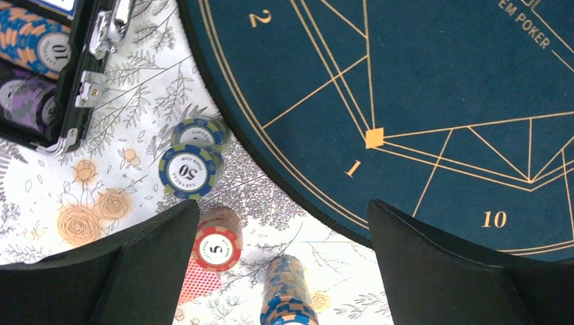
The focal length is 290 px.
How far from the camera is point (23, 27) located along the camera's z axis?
0.661ft

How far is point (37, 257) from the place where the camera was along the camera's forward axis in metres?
0.280

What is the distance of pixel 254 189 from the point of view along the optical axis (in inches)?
10.69

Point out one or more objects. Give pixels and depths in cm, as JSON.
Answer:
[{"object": "red-backed playing card", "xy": [199, 280], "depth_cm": 26.5}]

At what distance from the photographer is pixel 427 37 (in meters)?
0.244

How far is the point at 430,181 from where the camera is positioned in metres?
0.268

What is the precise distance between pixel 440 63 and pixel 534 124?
105 mm

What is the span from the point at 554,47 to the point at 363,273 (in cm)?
26.3

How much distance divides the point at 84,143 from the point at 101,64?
75mm

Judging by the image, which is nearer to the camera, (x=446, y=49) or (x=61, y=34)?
(x=61, y=34)

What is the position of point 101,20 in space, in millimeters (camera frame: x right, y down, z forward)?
(-135, -105, 208)

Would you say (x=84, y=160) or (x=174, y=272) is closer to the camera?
(x=174, y=272)

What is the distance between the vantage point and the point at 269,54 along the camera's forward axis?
244 millimetres

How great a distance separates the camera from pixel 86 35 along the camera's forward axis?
0.679ft

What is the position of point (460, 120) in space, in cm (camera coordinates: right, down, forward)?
(15.4, -4.1, 25.8)

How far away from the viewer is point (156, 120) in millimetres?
258

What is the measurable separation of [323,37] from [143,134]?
0.586 feet

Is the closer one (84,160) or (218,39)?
(218,39)
